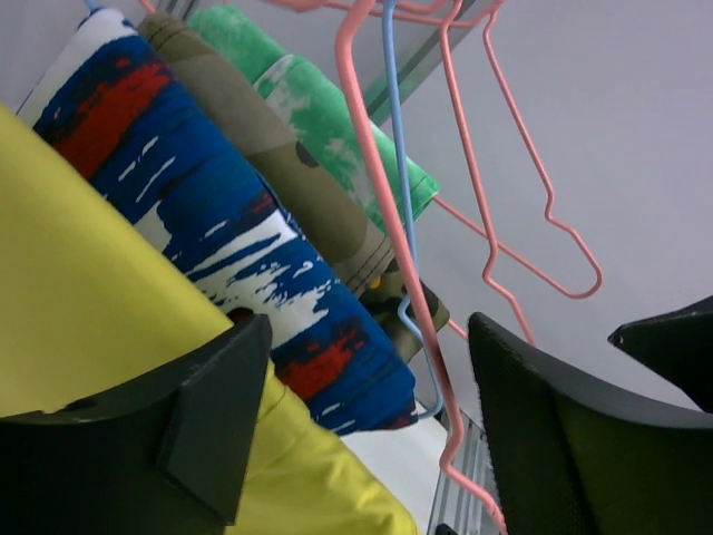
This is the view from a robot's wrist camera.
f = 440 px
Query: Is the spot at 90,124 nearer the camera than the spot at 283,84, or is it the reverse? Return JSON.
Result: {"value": "spot at 90,124"}
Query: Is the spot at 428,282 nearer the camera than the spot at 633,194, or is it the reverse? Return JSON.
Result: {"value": "spot at 633,194"}
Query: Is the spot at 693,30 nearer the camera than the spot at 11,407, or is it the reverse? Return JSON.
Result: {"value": "spot at 11,407"}
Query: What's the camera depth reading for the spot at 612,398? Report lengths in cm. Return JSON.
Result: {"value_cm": 7.7}
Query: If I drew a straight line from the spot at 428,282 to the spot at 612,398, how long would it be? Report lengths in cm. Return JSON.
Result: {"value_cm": 58.3}
